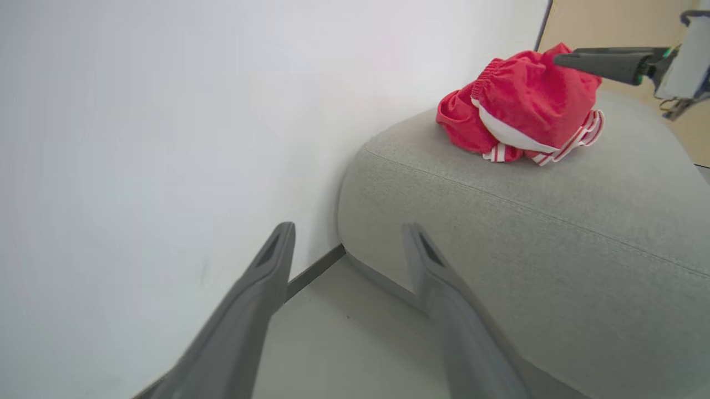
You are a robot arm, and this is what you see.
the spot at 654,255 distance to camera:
27.0 cm
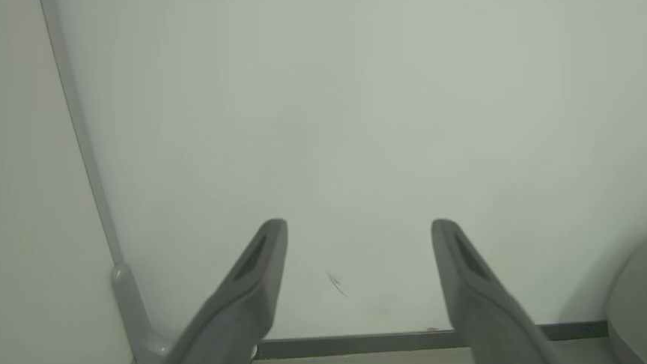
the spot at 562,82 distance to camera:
49.5 cm
